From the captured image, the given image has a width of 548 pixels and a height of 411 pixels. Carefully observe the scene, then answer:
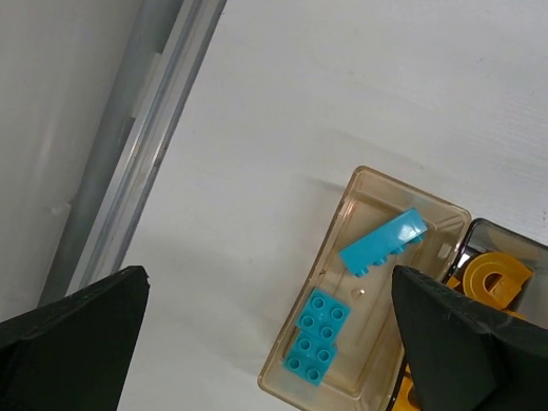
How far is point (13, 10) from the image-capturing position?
0.291 metres

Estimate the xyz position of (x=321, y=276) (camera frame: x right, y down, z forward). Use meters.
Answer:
(0.038, 0.057, 0.325)

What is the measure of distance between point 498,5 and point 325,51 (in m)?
0.146

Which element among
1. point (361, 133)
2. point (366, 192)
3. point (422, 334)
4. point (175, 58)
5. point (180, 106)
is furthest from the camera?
point (175, 58)

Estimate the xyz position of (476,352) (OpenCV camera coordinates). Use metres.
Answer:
(0.042, 0.030, 0.082)

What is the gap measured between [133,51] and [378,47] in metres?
0.253

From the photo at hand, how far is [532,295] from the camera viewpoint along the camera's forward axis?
0.296 metres

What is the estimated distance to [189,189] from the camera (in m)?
0.350

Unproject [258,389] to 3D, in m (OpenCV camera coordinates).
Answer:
(-0.012, 0.146, 0.320)

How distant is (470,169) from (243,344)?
228mm

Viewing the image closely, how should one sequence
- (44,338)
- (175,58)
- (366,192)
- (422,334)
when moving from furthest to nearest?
(175,58)
(366,192)
(422,334)
(44,338)

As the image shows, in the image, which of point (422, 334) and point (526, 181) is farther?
point (526, 181)

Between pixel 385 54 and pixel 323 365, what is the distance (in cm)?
25.4

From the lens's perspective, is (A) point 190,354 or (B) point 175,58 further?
(B) point 175,58

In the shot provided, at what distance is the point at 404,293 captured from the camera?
0.132 metres

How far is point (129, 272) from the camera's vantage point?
0.448 ft

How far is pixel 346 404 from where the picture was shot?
0.288m

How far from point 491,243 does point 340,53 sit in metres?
0.194

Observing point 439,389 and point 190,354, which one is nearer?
point 439,389

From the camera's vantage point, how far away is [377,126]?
13.32 inches

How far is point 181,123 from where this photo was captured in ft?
1.179

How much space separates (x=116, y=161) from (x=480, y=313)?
0.386m

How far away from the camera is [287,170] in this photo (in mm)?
342
